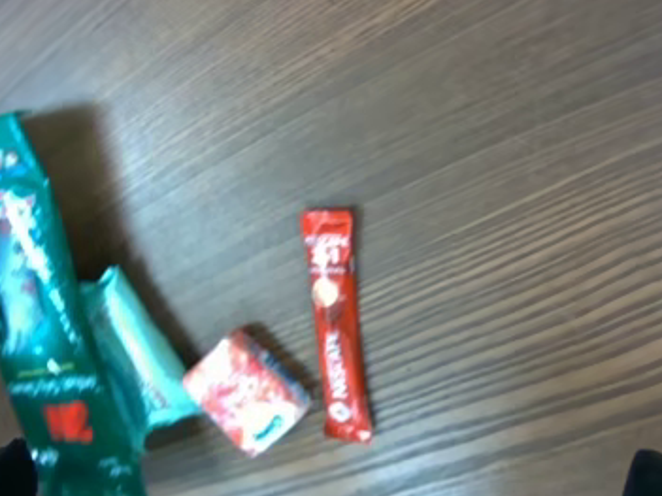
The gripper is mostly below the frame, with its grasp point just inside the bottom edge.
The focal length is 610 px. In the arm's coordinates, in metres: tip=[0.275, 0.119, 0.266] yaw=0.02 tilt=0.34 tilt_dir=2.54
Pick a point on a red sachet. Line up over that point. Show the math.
Red sachet: pixel (327, 225)
Where the gripper would land: (464, 207)
Offset right in the image ≈ -0.081 m
Offset up in the image ≈ -0.014 m
Image right, in the arm's axes = (cos(yaw), sin(yaw)) = (cos(0.02), sin(0.02)) = (1.000, 0.020)
Image up, in the arm's axes = (-sin(yaw), cos(yaw)) = (-0.020, 1.000)
Move = offset right × image right + offset up × image up = -0.081 × (1.000, 0.020) + (-0.014) × (-0.020, 1.000) = (-0.081, -0.016) m
Goal = tip + move = (0.275, 0.119) + (-0.081, -0.016) = (0.194, 0.103) m
Distance to move = √((-0.081)² + (-0.016)²) = 0.083 m
Lined up before moving (within 0.02 m)? 0.083 ≥ 0.02, so no
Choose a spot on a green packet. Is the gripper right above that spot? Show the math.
Green packet: pixel (80, 406)
Where the gripper would land: (464, 207)
Offset right in the image ≈ -0.255 m
Offset up in the image ≈ -0.148 m
Image right, in the arm's axes = (cos(yaw), sin(yaw)) = (cos(0.02), sin(0.02)) = (1.000, 0.020)
Image up, in the arm's axes = (-sin(yaw), cos(yaw)) = (-0.020, 1.000)
Move = offset right × image right + offset up × image up = -0.255 × (1.000, 0.020) + (-0.148) × (-0.020, 1.000) = (-0.252, -0.153) m
Goal = tip + move = (0.275, 0.119) + (-0.252, -0.153) = (0.023, -0.034) m
Distance to move = √((-0.252)² + (-0.153)²) = 0.295 m
Lined up (within 0.02 m)? 0.295 ≥ 0.02, so no
